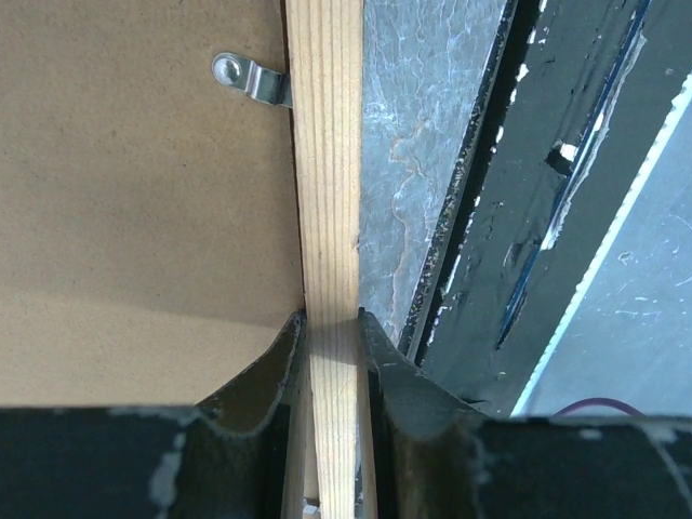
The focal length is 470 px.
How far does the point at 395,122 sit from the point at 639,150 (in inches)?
6.68

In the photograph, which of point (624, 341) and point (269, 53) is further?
point (624, 341)

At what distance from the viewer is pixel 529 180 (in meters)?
0.28

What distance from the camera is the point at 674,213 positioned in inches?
13.47

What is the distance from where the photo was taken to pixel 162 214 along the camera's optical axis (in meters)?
0.14

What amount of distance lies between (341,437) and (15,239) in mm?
123

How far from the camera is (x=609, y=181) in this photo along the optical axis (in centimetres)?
30.2

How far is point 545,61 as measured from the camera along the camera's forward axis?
0.24 meters

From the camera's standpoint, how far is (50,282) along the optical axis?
0.15 metres

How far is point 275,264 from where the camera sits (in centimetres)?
14.9

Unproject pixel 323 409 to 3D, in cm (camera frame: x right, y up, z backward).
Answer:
(-0.7, -4.9, -15.4)

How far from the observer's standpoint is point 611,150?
11.33 inches

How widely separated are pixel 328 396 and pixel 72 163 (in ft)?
0.33

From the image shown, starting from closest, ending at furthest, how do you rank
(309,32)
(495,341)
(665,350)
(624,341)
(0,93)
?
(309,32)
(0,93)
(495,341)
(624,341)
(665,350)

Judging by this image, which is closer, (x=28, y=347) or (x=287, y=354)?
(x=287, y=354)

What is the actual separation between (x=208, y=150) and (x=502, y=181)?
20.1 centimetres

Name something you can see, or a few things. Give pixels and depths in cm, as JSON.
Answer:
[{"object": "small metal clip", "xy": [251, 79], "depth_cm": 11.5}]

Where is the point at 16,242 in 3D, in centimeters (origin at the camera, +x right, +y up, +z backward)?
(-10.1, 0.5, -14.1)
